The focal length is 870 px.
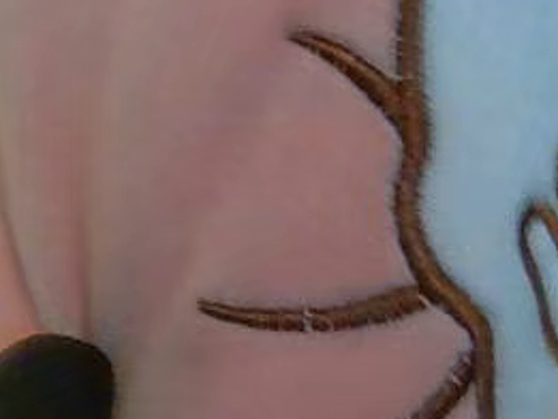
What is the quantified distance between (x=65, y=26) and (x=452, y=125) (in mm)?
44

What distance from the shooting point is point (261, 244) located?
95 millimetres

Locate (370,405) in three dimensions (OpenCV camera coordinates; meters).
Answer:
(0.010, 0.021, 0.092)

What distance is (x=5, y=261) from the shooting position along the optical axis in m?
0.104

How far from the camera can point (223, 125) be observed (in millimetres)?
96

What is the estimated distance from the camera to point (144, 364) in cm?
9.6

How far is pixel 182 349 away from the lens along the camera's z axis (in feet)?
0.312

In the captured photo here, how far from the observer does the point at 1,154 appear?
0.341 feet

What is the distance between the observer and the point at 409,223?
0.311 ft

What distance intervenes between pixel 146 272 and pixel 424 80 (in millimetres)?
37

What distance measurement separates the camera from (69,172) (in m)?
0.100

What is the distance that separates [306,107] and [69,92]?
0.089ft

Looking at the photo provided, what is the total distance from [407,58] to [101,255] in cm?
4.0

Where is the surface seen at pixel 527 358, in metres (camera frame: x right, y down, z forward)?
(0.028, 0.017, 0.097)

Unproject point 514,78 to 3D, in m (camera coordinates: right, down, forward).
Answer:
(0.026, -0.014, 0.097)

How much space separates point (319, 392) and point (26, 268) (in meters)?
0.038

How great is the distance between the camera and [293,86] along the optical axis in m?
0.095
